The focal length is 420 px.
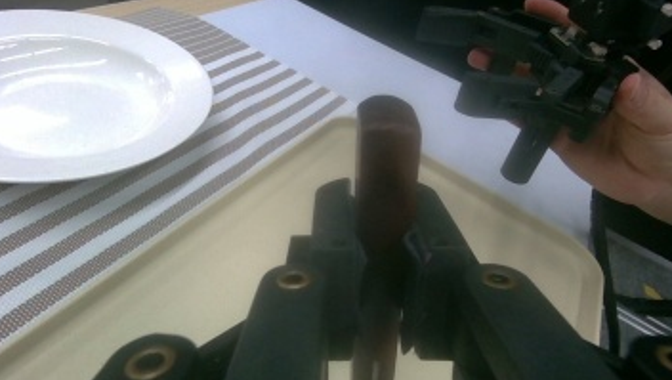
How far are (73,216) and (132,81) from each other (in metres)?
0.15

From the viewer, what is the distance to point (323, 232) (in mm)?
82

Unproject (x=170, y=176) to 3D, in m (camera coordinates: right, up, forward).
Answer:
(-0.122, 0.010, 0.304)

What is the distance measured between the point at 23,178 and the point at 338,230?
0.23 meters

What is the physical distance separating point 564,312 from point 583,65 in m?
0.18

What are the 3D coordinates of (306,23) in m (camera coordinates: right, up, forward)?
(-0.041, 0.226, 0.564)

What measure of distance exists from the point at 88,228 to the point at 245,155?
0.13 meters

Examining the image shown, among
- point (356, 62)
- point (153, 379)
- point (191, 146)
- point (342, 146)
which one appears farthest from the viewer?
point (356, 62)

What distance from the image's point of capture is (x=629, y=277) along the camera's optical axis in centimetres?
128.2

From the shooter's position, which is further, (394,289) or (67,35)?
(67,35)

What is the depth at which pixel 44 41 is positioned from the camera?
33.8 cm

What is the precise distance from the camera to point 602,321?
0.31m

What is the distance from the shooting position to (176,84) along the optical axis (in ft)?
1.13

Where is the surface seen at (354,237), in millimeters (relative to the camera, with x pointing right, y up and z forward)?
(3, -9, 81)

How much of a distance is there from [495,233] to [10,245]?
0.34m

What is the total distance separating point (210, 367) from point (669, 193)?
33.1cm

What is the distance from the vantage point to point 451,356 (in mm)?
79

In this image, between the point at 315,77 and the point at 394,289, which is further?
the point at 315,77

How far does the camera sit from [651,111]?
0.24 m

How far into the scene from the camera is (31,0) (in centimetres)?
141.9

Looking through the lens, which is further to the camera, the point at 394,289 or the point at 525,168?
the point at 525,168

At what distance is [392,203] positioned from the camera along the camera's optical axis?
0.274ft

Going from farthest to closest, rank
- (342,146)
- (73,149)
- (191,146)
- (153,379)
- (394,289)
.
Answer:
(342,146)
(191,146)
(73,149)
(394,289)
(153,379)
